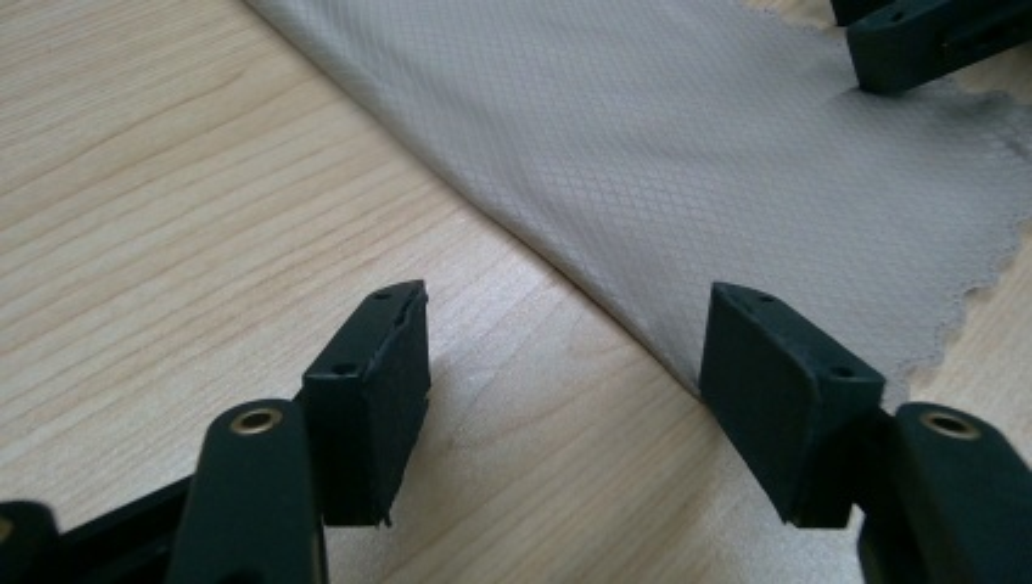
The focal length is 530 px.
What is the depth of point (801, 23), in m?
0.171
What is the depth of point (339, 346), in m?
0.072
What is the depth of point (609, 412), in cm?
10.4
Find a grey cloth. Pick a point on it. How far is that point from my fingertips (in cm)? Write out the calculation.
Where the fingertips would meet: at (561, 327), depth ≈ 11.4 cm
Grey cloth: at (658, 130), depth ≈ 14.4 cm
Ahead = object depth − fingertip depth = 14.4 − 11.4 = 3.0 cm
Right of the fingertips ≈ 2.9 cm
Down from the fingertips ≈ -5.2 cm
Straight-line distance = √(ahead² + right² + down²) = √(3.0² + 2.9² + (-5.2)²) = 6.7 cm
